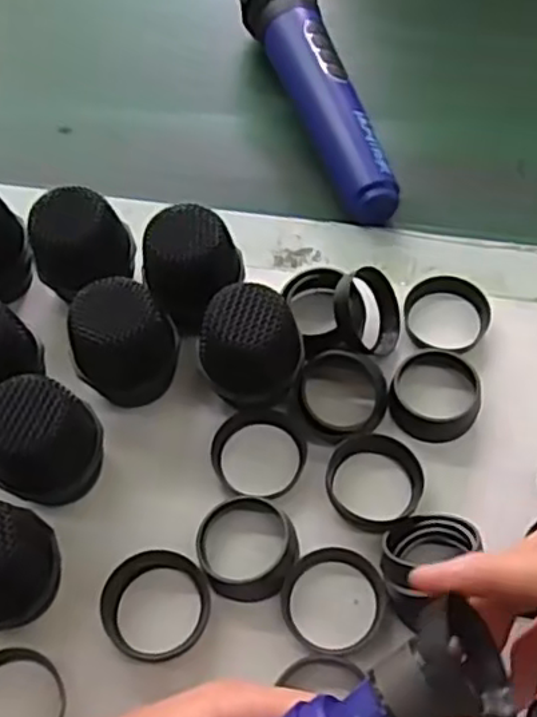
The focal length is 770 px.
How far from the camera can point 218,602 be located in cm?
32.8

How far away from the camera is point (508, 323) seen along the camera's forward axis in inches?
15.59

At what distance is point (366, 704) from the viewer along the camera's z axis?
23.3cm

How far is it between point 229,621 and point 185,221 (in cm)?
18.1

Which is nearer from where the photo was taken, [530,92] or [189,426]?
[189,426]

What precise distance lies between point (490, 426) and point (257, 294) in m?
0.13

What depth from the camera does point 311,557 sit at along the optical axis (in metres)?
0.34

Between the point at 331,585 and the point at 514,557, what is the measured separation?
5.04 inches

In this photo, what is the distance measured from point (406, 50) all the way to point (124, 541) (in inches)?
18.57

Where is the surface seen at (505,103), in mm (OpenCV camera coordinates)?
(195, -209, 631)

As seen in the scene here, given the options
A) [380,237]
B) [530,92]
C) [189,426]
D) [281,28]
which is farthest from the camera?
[530,92]

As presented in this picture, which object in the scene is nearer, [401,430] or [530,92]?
[401,430]

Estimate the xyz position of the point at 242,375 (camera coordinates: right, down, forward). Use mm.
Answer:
(-11, 8, 344)

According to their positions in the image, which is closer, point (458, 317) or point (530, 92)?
point (458, 317)

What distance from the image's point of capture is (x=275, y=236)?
0.43 m

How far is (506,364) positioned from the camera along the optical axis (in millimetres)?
384

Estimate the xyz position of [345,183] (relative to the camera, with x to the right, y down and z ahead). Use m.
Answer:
(0.043, -0.096, 0.428)

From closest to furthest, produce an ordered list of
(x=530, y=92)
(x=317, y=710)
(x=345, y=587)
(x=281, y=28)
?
(x=317, y=710) < (x=345, y=587) < (x=281, y=28) < (x=530, y=92)

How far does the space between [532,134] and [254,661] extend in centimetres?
49.2

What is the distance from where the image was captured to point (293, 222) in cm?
43.7

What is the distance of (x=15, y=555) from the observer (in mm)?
294

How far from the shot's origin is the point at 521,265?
414mm

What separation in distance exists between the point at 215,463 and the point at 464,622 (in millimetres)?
152
